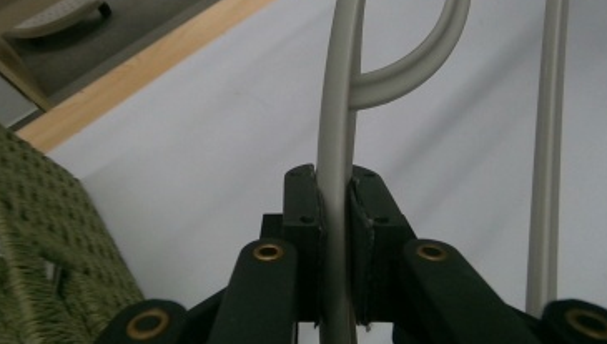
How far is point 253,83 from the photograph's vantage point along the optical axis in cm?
37.2

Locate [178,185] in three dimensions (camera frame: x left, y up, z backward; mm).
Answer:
(113, -12, -322)

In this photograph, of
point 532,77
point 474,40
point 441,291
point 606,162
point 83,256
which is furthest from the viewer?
point 474,40

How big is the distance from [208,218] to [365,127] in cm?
15.6

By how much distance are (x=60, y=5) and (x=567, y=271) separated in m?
1.952

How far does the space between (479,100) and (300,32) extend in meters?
0.202

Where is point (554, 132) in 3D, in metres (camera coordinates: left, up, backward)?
(-0.195, 0.031, -0.284)

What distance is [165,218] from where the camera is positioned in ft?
1.004

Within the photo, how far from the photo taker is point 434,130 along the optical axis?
1.003 ft

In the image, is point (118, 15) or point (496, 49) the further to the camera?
point (118, 15)

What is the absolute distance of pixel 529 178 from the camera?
26.9cm

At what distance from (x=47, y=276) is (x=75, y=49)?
170.5 centimetres

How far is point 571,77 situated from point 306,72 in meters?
0.231

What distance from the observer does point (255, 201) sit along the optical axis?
0.299 m

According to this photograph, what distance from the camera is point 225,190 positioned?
310 mm

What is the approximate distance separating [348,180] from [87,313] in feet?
0.572

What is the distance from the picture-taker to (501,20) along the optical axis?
0.359 meters

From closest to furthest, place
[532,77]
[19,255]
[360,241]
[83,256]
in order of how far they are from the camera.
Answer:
[360,241]
[19,255]
[83,256]
[532,77]

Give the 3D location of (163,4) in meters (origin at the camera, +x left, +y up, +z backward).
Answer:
(0.620, 0.744, -1.578)

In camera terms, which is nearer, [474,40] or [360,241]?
[360,241]

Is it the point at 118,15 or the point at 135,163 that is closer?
the point at 135,163

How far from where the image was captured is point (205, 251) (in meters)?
0.283

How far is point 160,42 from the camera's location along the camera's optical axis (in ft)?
1.544
